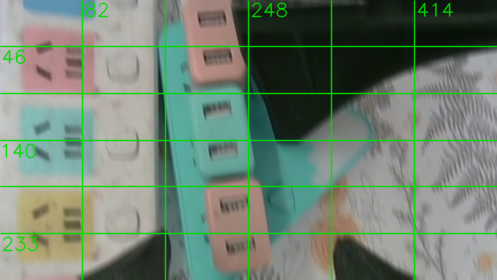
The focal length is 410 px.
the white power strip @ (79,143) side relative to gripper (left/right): left
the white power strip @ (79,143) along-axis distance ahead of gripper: 0.069 meters
